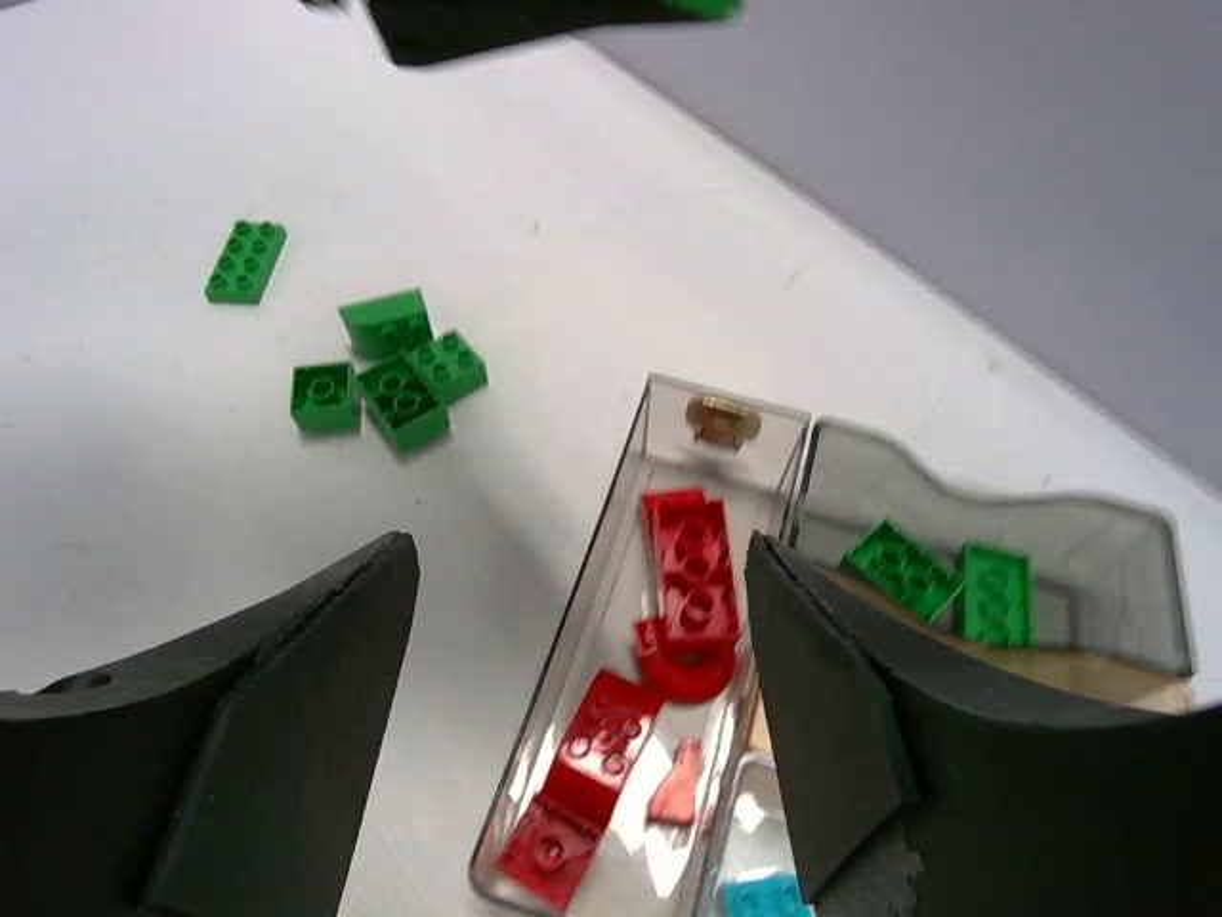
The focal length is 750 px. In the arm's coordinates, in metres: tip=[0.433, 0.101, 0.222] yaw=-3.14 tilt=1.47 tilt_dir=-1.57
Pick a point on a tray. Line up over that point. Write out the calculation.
Tray: at (646, 870)
Going straight down, the gripper lands at: (581, 760)
Error right in the picture ≈ 0.028 m
Error up in the picture ≈ -0.038 m
Picture right, in the arm's axes = (cos(yaw), sin(yaw)) = (cos(-3.14), sin(-3.14)) = (-1.000, -0.002)
Picture up, in the arm's axes = (-sin(yaw), cos(yaw)) = (0.002, -1.000)
Move = error right · picture right + error up · picture up = 0.028 · (-1.000, -0.002) + (-0.038) · (0.002, -1.000) = (-0.028, 0.038) m
Goal = tip + move = (0.433, 0.101) + (-0.028, 0.038) = (0.405, 0.139) m
Distance to move = √((-0.028)² + 0.038²) = 0.047 m
Already lined up (within 0.02 m)? 0.047 ≥ 0.02, so no
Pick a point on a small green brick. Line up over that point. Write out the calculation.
Small green brick: at (447, 363)
Going straight down, the gripper lands at: (581, 760)
Error right in the picture ≈ -0.082 m
Error up in the picture ≈ 0.209 m
Picture right, in the arm's axes = (cos(yaw), sin(yaw)) = (cos(-3.14), sin(-3.14)) = (-1.000, -0.002)
Picture up, in the arm's axes = (-sin(yaw), cos(yaw)) = (0.002, -1.000)
Move = error right · picture right + error up · picture up = -0.082 · (-1.000, -0.002) + 0.209 · (0.002, -1.000) = (0.082, -0.209) m
Goal = tip + move = (0.433, 0.101) + (0.082, -0.209) = (0.515, -0.108) m
Distance to move = √(0.082² + (-0.209)²) = 0.225 m
Already lined up (within 0.02 m)? 0.225 ≥ 0.02, so no
